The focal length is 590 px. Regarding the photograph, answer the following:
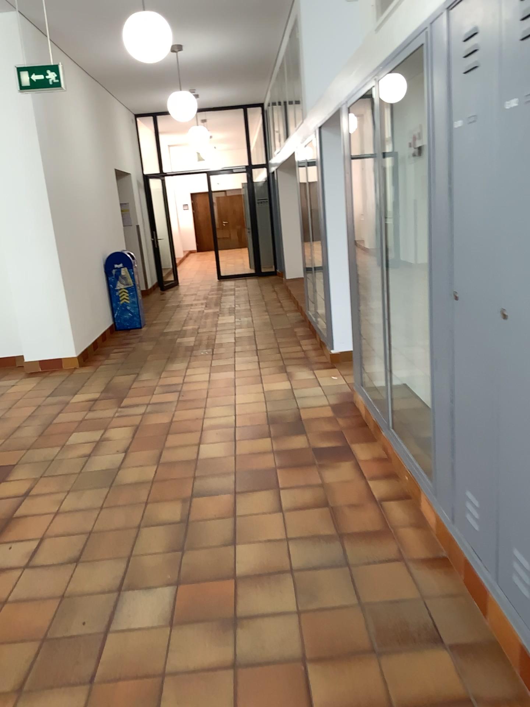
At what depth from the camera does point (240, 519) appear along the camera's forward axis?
3.02m

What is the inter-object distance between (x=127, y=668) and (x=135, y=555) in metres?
0.71

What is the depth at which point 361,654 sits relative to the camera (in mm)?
2064

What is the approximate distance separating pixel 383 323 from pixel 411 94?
1.64 m

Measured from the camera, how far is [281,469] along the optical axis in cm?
355

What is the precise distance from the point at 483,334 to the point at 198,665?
1.53 meters

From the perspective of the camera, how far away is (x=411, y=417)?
3713 mm

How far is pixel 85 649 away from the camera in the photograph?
2201mm

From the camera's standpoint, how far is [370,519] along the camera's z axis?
115 inches

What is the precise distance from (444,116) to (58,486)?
293 cm

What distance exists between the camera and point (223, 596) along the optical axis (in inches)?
95.8

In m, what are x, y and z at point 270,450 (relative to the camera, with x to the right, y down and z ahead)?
(0.04, 0.68, 3.83)

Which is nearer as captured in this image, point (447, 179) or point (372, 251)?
point (447, 179)

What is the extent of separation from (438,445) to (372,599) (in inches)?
28.1

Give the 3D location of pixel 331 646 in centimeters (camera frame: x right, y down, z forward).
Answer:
(24, 108, 212)

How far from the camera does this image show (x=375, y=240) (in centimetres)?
409

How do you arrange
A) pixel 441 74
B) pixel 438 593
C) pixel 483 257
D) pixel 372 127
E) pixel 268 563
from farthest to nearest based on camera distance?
pixel 372 127
pixel 268 563
pixel 438 593
pixel 441 74
pixel 483 257

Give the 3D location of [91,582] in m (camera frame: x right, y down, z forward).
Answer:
(-0.76, 1.05, 2.60)

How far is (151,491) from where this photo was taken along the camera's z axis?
3402 millimetres

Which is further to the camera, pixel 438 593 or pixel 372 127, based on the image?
pixel 372 127

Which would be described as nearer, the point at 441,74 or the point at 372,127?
the point at 441,74

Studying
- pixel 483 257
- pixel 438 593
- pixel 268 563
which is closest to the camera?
pixel 483 257

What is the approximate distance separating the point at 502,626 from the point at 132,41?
4.76 m
